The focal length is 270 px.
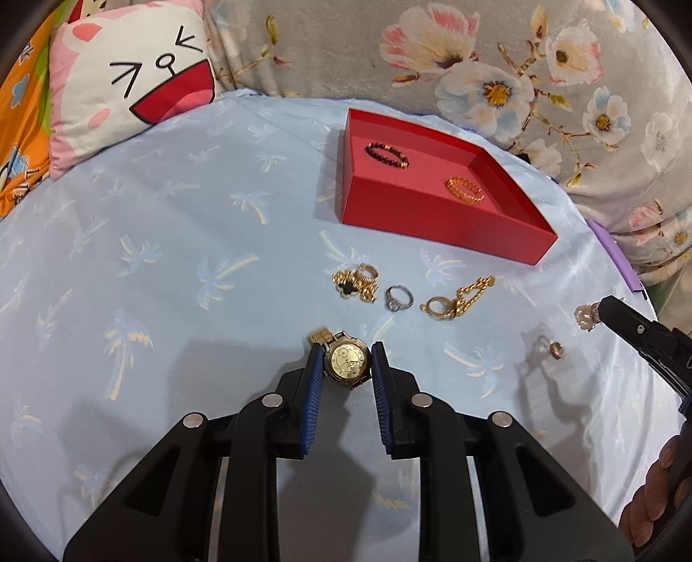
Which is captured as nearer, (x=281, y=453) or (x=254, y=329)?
(x=281, y=453)

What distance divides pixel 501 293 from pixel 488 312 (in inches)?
1.38

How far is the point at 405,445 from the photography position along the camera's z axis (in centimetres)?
6.1

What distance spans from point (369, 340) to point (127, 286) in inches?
6.68

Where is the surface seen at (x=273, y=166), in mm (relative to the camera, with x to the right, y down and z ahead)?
(-82, -128, 272)

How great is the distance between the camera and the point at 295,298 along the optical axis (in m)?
0.17

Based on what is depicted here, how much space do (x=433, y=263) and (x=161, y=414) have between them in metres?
0.23

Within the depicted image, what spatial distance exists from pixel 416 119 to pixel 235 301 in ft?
1.66

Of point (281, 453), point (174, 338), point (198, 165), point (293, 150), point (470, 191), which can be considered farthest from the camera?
point (470, 191)

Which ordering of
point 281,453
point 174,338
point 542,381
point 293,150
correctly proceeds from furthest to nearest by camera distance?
point 293,150
point 542,381
point 174,338
point 281,453

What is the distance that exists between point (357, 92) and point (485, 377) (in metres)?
0.56

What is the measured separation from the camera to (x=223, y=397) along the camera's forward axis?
0.12 m

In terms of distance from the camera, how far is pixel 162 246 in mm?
167

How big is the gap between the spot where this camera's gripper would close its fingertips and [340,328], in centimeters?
3.0

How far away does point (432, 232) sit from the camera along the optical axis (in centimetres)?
23.1

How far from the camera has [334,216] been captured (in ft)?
0.76

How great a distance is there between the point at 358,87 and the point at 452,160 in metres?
0.26

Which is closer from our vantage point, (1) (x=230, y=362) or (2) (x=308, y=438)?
(2) (x=308, y=438)

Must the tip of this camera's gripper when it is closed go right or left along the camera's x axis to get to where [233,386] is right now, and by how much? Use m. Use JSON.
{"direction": "left", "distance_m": 0.058}

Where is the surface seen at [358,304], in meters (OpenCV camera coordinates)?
(0.008, 0.016, 0.174)

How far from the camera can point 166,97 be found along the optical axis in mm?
288

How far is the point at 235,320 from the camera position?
5.77 inches

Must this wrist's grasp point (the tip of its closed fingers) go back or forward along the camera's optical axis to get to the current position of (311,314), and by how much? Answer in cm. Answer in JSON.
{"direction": "forward", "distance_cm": 3.1}

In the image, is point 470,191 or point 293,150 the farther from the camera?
point 470,191

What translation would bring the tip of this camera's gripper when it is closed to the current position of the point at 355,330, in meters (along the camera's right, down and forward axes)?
(0.006, -0.005, 0.030)

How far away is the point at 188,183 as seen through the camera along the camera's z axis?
0.737 feet

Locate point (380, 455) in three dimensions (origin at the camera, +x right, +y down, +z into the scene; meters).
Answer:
(0.017, 0.089, 0.114)
